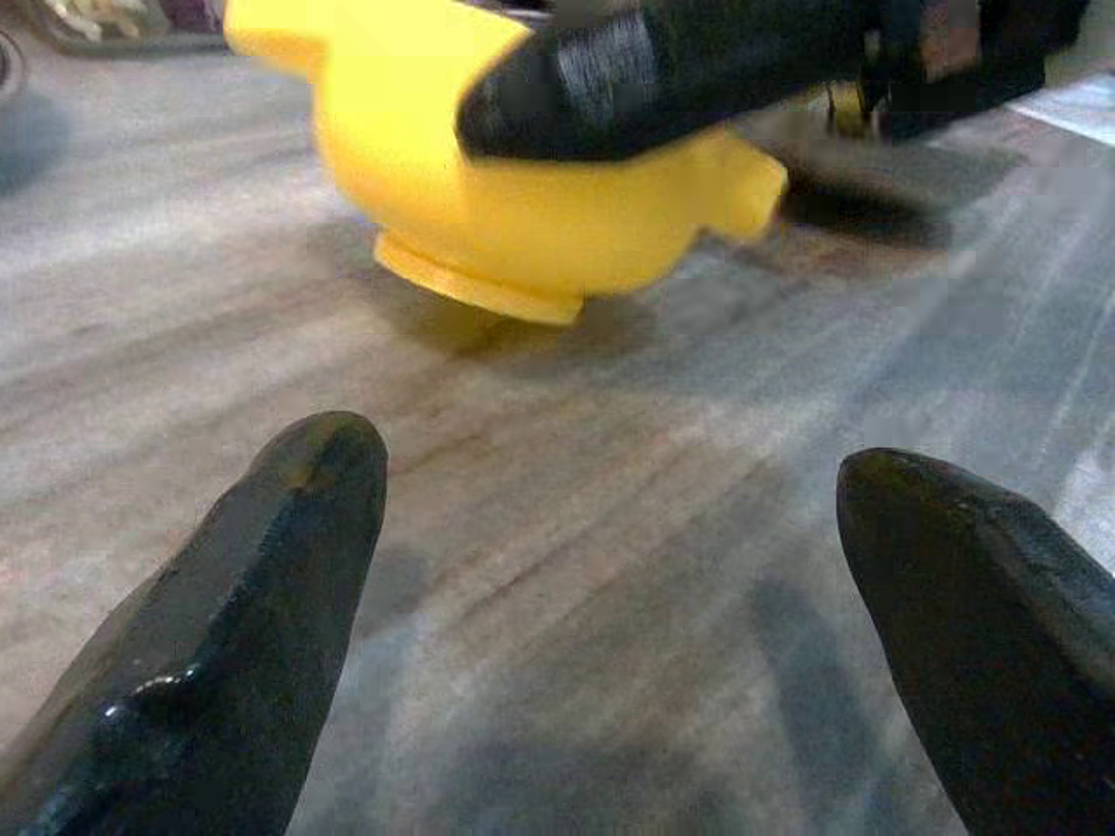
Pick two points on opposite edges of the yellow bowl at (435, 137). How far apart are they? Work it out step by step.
Physical size: about 11.9 cm
Endpoints: (227, 33), (678, 258)
Apparent size = sqrt((678 - 227)^2 + (258 - 33)^2) = 504 px
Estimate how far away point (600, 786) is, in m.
0.110
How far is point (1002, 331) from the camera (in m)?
0.242
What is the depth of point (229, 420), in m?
0.157
